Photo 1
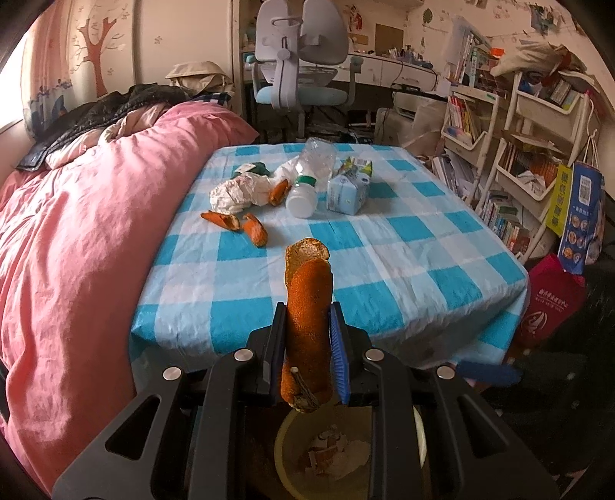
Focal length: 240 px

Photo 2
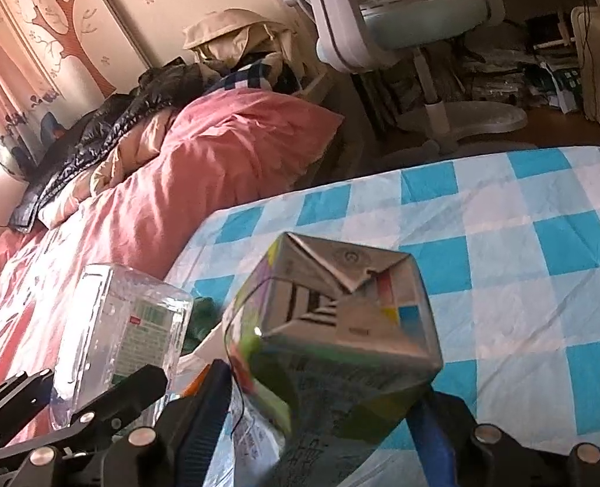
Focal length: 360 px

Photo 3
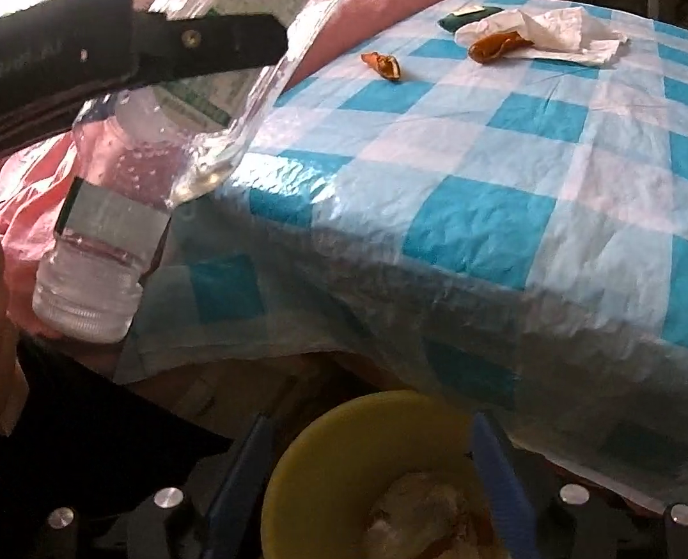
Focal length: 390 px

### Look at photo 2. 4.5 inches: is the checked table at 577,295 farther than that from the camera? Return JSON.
{"estimate": true}

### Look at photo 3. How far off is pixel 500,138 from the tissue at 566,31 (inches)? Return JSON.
{"estimate_in": 8.4}

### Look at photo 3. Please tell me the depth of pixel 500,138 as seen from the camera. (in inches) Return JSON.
{"estimate_in": 7.7}

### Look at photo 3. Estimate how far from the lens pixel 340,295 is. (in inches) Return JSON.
{"estimate_in": 9.2}

